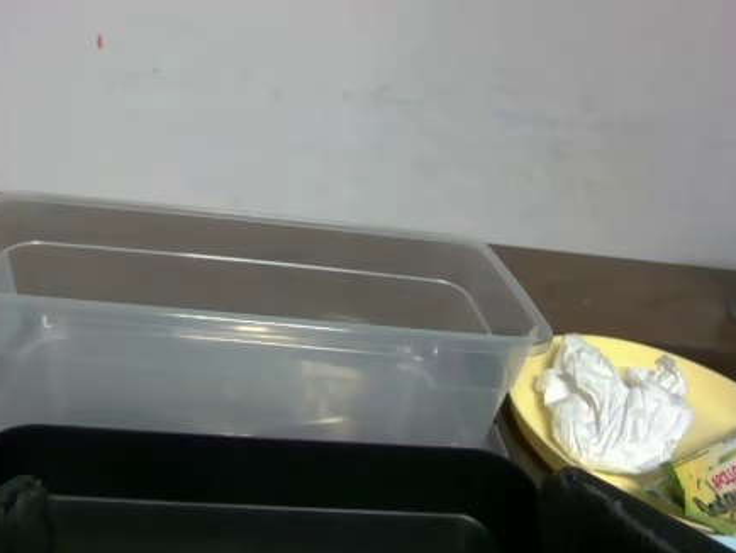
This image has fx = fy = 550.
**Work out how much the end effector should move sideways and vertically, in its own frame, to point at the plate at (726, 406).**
Right: 30.0 centimeters; down: 15.5 centimeters.

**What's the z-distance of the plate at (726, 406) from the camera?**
37.6 centimeters.

